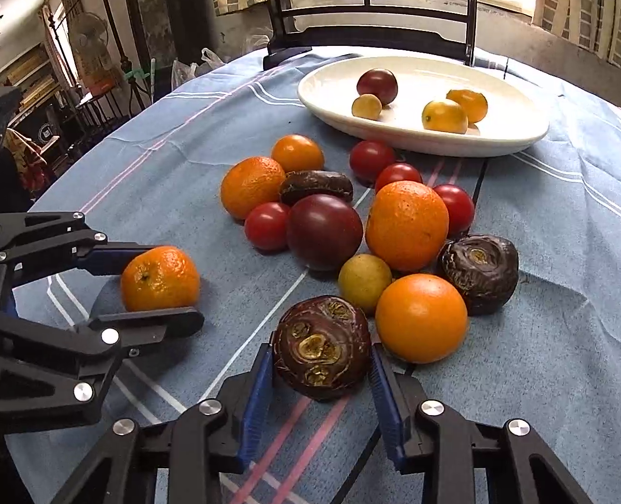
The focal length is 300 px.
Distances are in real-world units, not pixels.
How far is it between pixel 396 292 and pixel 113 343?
11.2 centimetres

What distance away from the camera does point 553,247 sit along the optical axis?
14.4 centimetres

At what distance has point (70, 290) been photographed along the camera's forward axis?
175mm

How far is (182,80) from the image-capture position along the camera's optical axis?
3.458 ft

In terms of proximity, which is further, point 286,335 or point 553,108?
point 553,108

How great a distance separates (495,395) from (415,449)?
0.222ft

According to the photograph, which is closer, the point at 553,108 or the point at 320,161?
the point at 320,161

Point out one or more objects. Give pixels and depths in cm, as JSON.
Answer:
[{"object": "wrinkled dark fruit", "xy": [321, 346], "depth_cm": 10.8}]

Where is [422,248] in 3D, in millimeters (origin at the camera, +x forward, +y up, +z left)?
(128, 2, -50)

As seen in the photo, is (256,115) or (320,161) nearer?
(320,161)

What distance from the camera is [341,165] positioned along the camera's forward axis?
0.719ft

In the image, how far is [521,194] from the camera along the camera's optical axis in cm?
17.8

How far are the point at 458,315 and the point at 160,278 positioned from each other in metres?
0.131

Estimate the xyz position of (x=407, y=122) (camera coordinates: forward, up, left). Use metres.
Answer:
(0.247, 0.121, -0.088)

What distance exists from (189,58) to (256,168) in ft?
5.237

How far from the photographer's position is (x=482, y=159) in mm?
210

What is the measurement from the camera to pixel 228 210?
18.7 cm

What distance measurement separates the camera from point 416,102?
27.6 cm
